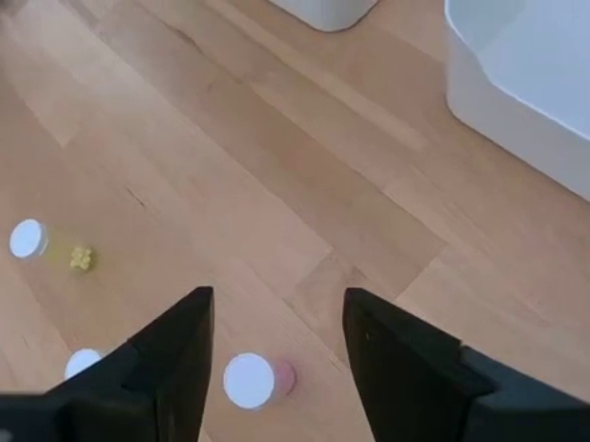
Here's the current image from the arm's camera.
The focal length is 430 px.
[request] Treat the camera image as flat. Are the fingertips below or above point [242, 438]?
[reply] The fingertips appear above point [242, 438] in the camera image.
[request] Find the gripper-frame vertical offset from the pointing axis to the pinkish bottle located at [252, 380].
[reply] Approximately 3.3 in down.
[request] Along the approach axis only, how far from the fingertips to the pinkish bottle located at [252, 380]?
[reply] Looks like 3.0 in.
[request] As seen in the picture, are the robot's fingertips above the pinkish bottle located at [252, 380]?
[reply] Yes.
